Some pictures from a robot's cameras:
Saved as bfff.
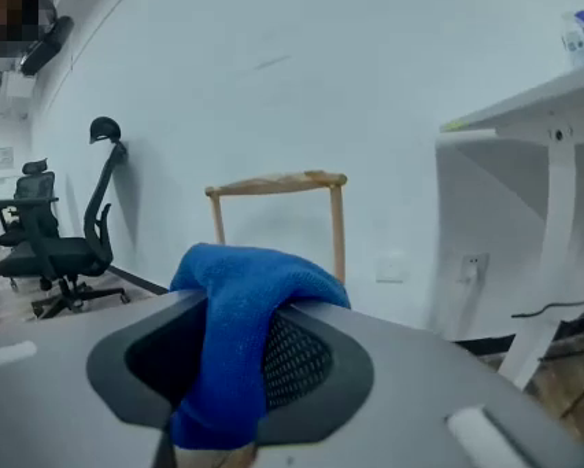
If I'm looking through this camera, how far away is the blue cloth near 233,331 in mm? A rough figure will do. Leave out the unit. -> 82
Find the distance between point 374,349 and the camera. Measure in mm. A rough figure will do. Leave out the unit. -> 65
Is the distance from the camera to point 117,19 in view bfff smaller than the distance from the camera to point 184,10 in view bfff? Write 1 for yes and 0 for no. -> 0
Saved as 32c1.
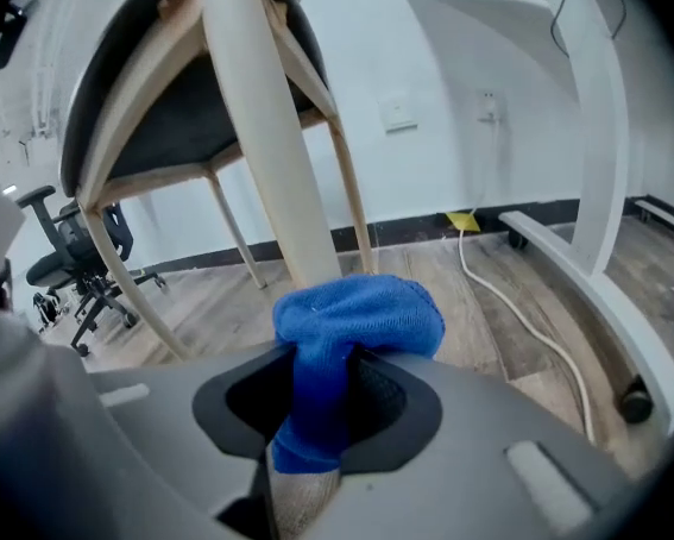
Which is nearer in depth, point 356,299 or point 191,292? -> point 356,299
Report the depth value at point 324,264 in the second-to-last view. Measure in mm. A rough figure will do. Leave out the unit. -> 735
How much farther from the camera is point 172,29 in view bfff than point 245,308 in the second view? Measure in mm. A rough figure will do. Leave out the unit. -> 109
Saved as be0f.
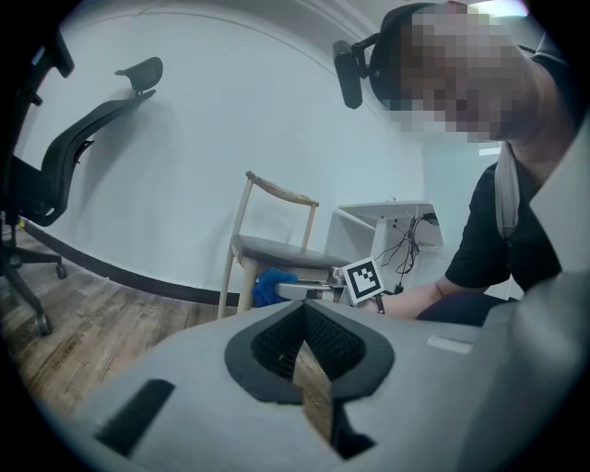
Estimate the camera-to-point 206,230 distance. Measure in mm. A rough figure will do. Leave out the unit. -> 624
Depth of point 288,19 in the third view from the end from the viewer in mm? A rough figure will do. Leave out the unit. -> 483
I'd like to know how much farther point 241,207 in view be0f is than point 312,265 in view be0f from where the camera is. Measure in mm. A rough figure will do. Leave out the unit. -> 210
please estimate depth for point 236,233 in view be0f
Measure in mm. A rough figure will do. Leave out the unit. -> 521
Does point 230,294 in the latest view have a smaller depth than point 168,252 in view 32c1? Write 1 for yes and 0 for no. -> 1
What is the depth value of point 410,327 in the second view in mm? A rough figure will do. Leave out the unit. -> 86
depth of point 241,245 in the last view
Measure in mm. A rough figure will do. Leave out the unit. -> 274
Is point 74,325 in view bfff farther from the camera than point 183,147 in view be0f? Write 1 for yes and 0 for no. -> 0
